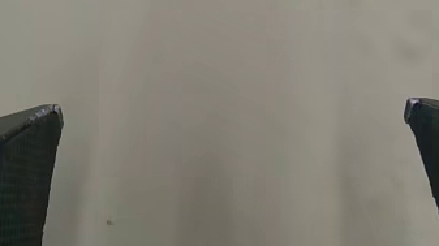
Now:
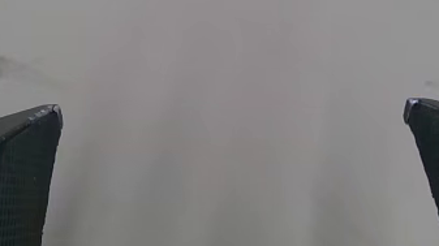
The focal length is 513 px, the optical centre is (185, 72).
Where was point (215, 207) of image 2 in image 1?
[123, 121]
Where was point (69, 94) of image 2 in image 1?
out of view
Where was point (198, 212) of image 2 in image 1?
[105, 128]
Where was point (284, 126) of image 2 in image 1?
[192, 33]
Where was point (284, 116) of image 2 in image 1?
[192, 23]
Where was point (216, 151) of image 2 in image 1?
[122, 66]
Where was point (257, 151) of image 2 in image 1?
[164, 61]
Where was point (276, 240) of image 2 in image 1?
[186, 145]
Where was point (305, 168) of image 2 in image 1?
[214, 72]
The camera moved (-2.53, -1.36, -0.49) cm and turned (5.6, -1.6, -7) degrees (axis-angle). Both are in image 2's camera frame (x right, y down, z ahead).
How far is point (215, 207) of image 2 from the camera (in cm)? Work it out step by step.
Match in image 1: (123, 121)
Lens distortion: small
Corrected for the turn = (123, 121) rotated by (-5.6, 1.6, 7) degrees = (128, 165)
Shift in x = 128 − 215 = -87 px
Pixels from centre = 128 − 185 = -57 px
Depth = (focal length × move right − pixels from centre × move ahead) ÷ shift = (513 × (-2.53) − (-57) × (-0.49)) ÷ (-87) = (-1297.89 − 27.93) ÷ (-87) = -1325.82 ÷ (-87) = 15.2 cm
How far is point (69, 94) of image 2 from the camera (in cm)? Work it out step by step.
Match in image 1: out of view, so can't triangulate
Depth ≈ 17.0 cm
